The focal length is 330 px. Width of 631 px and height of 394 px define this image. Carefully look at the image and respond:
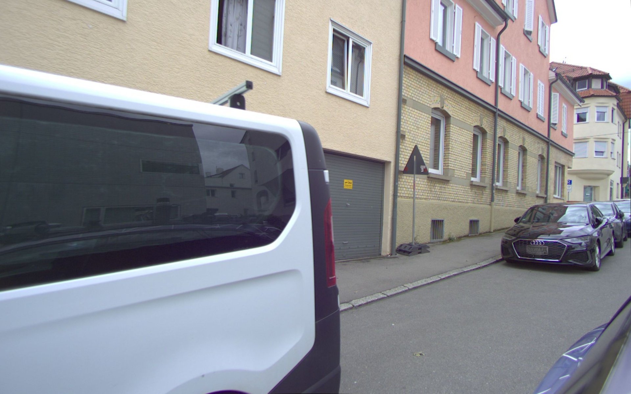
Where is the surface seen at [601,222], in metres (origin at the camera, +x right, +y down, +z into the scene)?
(6.56, 0.64, 7.37)

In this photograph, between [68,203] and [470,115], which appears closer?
[68,203]

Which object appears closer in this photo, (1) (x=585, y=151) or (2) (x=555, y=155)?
(2) (x=555, y=155)

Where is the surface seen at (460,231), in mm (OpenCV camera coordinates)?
(4996, 1229, 10907)

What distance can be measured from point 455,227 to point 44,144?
11.1 m

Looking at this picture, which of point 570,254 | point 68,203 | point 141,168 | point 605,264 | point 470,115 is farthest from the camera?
point 470,115

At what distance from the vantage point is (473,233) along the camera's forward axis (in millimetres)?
11526

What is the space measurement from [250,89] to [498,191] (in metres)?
13.8

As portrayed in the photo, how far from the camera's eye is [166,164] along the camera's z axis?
1.25 m

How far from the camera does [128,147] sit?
1194mm

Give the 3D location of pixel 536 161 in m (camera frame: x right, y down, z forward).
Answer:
(11.03, -1.50, 15.98)

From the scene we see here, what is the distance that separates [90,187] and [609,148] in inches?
1536

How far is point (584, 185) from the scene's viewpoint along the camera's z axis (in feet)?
98.0

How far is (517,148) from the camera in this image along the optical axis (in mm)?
14321

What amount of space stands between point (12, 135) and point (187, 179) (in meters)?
0.53

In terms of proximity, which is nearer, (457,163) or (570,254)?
(570,254)

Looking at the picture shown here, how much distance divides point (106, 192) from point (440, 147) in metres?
10.9

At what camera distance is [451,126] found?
10599 mm

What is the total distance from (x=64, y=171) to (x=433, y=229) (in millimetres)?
10519

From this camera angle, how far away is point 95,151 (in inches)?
44.7

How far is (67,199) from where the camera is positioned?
41.2 inches

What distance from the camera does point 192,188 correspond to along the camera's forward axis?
4.40 feet

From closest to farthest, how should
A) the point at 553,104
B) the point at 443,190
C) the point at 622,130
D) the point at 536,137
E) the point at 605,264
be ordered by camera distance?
1. the point at 605,264
2. the point at 443,190
3. the point at 536,137
4. the point at 553,104
5. the point at 622,130
